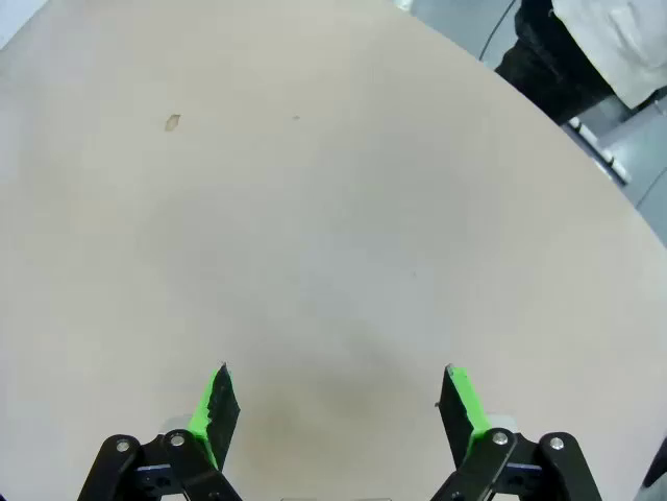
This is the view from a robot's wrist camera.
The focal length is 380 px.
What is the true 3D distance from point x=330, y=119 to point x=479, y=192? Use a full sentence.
The distance from point x=330, y=119 to point x=479, y=192 is 13.2 cm.
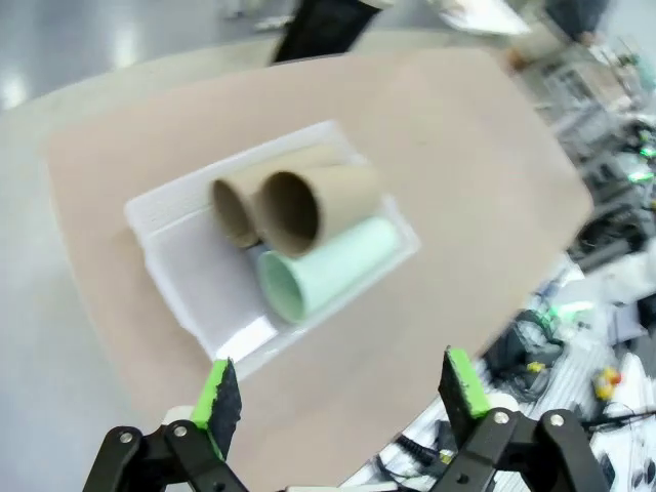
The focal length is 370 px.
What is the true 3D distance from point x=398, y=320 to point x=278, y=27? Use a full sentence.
The distance from point x=398, y=320 to point x=278, y=27 is 200.5 cm.
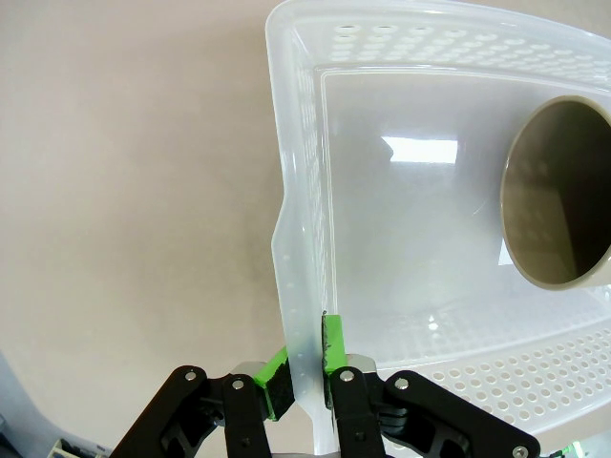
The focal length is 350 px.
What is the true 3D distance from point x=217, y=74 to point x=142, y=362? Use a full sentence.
The distance from point x=217, y=74 to point x=142, y=362 is 22.8 cm.
